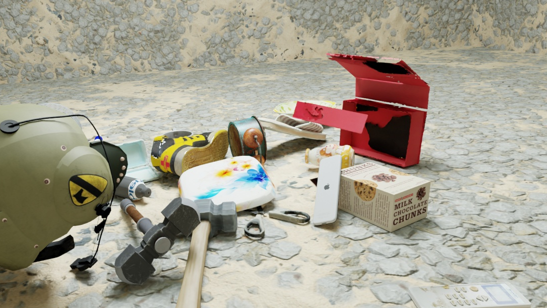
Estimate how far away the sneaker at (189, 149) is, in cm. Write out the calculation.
Edge pixels: (150, 153), (227, 151)
Real size across the view ≈ 18.7 cm
Apparent size = √((227 − 150)² + (153 − 151)²) = 77 px
Focal length ≈ 460 px
Depth = focal length × real size / apparent size = 460 × 18.7 / 77 = 111.7 cm
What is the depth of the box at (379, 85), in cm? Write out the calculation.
Edge pixels: (387, 56), (387, 162)
Real size across the view ≈ 24.5 cm
Apparent size = 162 − 56 = 106 px
Depth = focal length × real size / apparent size = 460 × 24.5 / 106 = 106.3 cm
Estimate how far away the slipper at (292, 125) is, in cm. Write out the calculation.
Edge pixels: (258, 119), (326, 134)
Real size across the view ≈ 18.4 cm
Apparent size = √((326 − 258)² + (134 − 119)²) = 70 px
Depth = focal length × real size / apparent size = 460 × 18.4 / 70 = 120.9 cm
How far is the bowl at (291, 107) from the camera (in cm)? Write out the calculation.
Edge pixels: (275, 112), (332, 101)
Real size across the view ≈ 18.2 cm
Apparent size = √((332 − 275)² + (112 − 101)²) = 58 px
Depth = focal length × real size / apparent size = 460 × 18.2 / 58 = 144.3 cm
